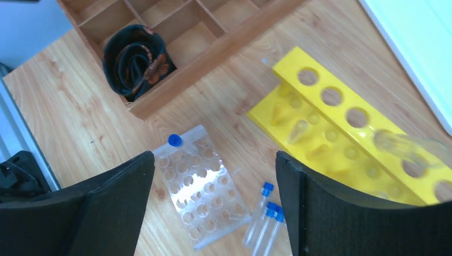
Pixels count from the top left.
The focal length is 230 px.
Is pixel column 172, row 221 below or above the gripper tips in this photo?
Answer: Below
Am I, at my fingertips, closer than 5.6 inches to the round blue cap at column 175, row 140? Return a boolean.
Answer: True
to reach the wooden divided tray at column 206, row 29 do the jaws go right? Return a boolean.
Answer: False
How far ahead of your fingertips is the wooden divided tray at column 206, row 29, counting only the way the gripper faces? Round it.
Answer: Approximately 28 centimeters
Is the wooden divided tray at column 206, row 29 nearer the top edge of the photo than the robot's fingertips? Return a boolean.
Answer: True
